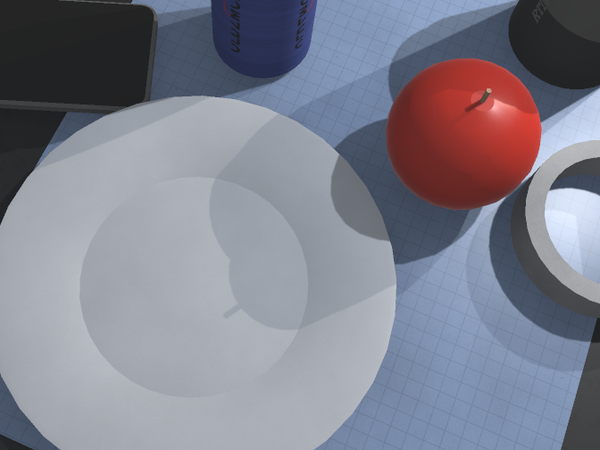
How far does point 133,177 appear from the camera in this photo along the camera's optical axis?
1.393 feet

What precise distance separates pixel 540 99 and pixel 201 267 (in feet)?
0.76

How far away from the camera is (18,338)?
38.4 cm

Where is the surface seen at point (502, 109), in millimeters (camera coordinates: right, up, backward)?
(100, 57, -380)

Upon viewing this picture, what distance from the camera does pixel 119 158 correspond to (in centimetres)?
42.4

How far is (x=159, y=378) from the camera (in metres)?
0.39

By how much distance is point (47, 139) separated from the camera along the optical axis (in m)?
0.44

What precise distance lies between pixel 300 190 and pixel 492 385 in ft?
0.48

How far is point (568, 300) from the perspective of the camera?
1.364 ft

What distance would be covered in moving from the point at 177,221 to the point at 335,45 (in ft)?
0.49

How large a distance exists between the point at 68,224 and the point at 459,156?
0.689 feet

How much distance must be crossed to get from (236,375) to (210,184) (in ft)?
0.36

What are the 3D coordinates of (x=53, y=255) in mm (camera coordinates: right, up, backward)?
(-132, -17, -403)

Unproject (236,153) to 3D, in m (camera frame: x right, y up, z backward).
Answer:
(-0.036, 0.041, -0.431)

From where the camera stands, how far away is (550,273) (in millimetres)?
408

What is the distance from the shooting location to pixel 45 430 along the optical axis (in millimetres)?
368

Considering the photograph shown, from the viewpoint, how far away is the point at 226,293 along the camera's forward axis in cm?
40.9

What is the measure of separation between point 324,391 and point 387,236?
3.58 inches

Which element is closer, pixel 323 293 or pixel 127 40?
pixel 323 293
